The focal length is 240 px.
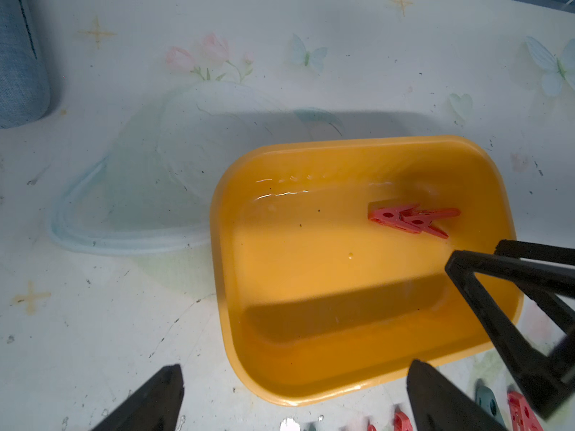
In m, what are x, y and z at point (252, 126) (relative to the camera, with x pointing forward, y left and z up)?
(0.241, 0.034, 0.080)

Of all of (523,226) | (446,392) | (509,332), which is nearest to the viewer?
(446,392)

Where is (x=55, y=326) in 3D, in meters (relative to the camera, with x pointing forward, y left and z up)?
(0.187, 0.178, -0.080)

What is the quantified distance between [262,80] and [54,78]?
0.574ft

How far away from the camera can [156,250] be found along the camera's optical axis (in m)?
0.21

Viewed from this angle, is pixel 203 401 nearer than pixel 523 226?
Yes

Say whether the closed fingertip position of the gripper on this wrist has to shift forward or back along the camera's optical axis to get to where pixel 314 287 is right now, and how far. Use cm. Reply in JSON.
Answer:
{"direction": "forward", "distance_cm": 12.8}

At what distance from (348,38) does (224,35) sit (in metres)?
0.14

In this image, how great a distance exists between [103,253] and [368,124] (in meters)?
0.28

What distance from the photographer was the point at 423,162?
219mm

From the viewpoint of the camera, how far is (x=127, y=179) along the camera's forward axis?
21.3 cm

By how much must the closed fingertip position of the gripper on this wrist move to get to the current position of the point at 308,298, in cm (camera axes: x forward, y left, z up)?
(12.6, -1.7, -1.6)

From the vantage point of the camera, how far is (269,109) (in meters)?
0.25

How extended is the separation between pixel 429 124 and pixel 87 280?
0.37 meters

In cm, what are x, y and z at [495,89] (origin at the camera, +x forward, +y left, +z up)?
(31.1, -26.8, 15.1)

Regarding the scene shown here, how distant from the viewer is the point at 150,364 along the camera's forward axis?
19.4 cm

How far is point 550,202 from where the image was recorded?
0.990 ft

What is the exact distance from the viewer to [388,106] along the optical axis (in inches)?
10.85

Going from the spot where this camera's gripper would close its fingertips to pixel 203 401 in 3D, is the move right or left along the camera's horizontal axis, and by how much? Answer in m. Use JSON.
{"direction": "left", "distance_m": 0.072}

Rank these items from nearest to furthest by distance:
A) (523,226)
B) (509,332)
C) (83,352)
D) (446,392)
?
1. (446,392)
2. (509,332)
3. (83,352)
4. (523,226)

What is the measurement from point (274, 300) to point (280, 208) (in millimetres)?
77

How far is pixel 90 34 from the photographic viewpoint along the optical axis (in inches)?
8.90

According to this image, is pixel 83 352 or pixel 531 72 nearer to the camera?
pixel 83 352

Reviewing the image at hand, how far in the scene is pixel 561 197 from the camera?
30.6 cm

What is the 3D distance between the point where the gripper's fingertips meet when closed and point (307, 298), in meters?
0.13

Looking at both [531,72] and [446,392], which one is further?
[531,72]
